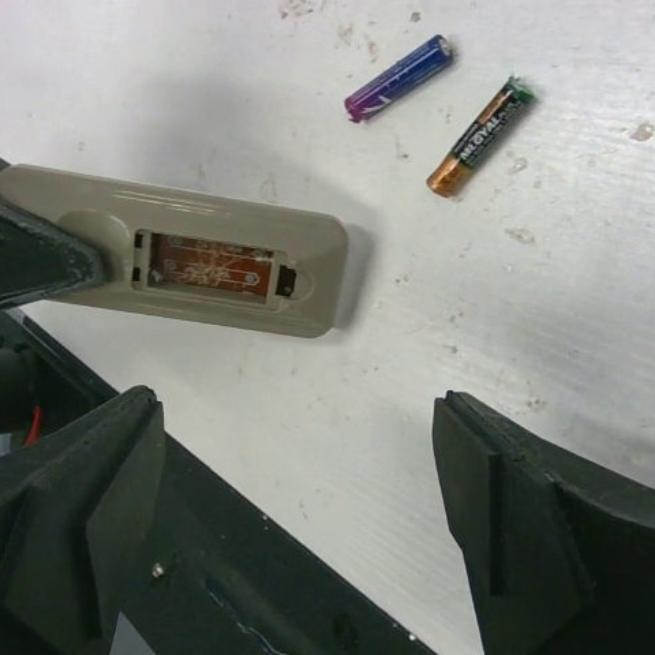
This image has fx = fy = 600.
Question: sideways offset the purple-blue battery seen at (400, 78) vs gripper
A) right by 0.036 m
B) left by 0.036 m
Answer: A

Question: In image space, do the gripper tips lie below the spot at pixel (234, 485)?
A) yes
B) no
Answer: B

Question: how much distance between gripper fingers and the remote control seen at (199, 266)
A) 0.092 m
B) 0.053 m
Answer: A

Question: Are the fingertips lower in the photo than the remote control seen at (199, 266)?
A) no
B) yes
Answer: B

